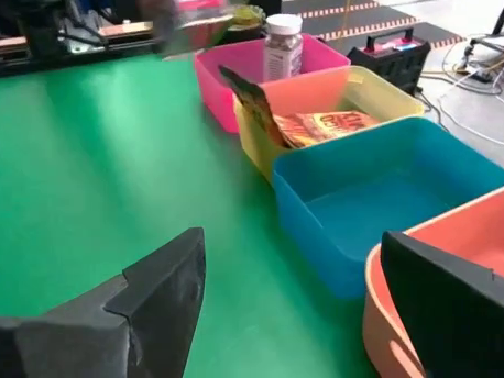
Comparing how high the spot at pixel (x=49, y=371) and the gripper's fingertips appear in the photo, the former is lower.
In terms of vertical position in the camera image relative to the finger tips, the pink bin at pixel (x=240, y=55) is further up.
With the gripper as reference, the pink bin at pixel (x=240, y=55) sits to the left.
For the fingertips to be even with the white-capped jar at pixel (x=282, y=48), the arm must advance 39.9 cm.
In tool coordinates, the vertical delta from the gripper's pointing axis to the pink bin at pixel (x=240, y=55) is 4.5 cm up.
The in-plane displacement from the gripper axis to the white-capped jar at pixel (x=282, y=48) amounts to 1.3 cm right and 5.4 cm up.
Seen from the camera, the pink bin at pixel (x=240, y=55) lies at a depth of 50.6 cm.
